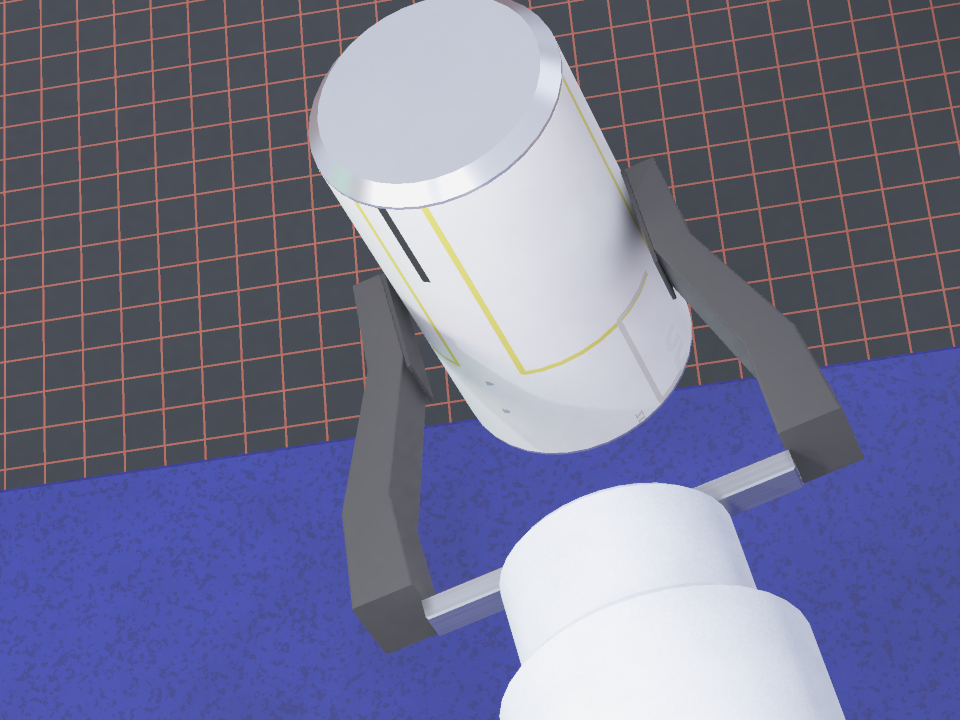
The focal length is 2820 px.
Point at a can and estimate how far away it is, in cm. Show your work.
Location: (502, 221)
Edges: (391, 283), (619, 168)
Span in pixels = sqrt((619 - 391)**2 + (283 - 168)**2) = 255 px
Actual span ~ 6.5 cm
Depth = focal length * actual span / span in pixels = 2820 * 6.5 / 255 = 71.9 cm
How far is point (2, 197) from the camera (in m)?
2.034
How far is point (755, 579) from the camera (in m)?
0.931
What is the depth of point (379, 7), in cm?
205.8
